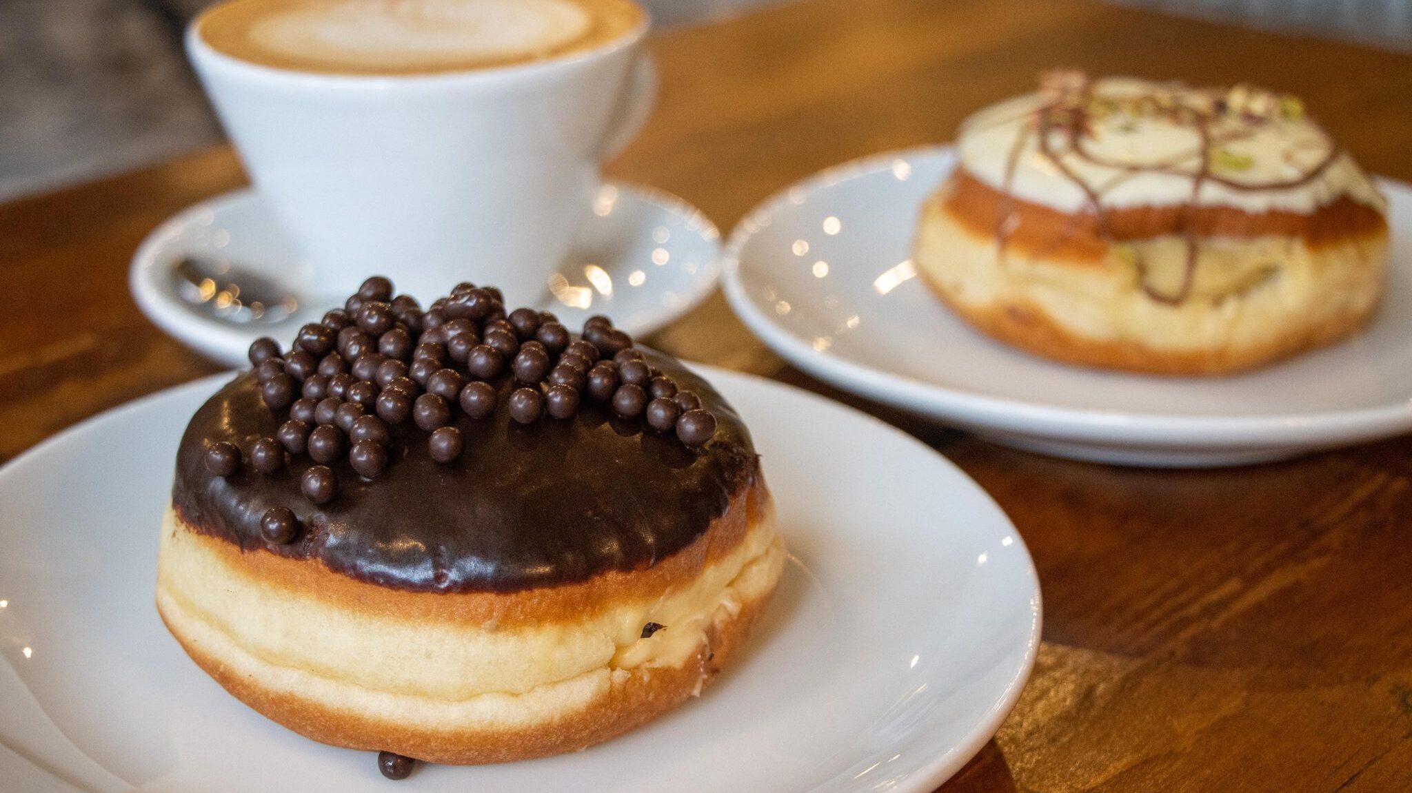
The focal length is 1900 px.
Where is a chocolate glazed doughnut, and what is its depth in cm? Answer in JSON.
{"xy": [466, 542], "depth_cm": 30.4}
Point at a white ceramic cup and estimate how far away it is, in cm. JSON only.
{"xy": [432, 162], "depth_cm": 43.5}
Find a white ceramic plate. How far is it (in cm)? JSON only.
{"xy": [595, 277], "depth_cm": 48.5}
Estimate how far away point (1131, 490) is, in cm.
38.6
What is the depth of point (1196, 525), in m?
0.375
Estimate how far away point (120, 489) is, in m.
0.356
